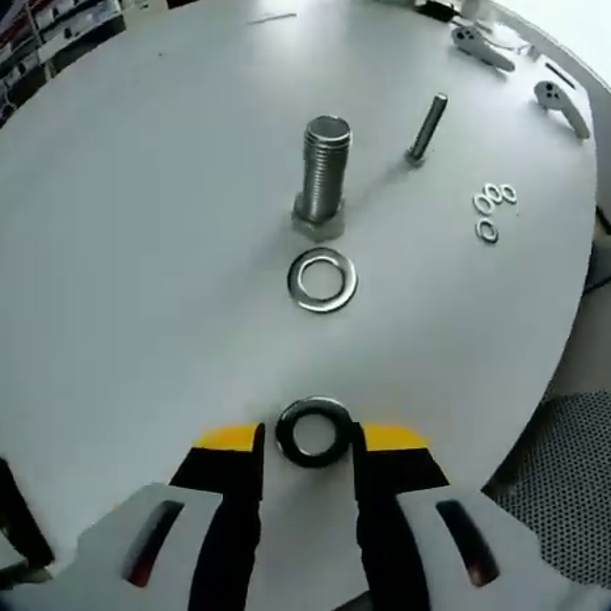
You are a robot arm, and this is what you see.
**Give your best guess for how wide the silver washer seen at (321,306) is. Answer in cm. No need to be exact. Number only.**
4

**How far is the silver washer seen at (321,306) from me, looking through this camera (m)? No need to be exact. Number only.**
0.14

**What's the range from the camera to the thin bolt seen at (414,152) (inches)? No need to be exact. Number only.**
7

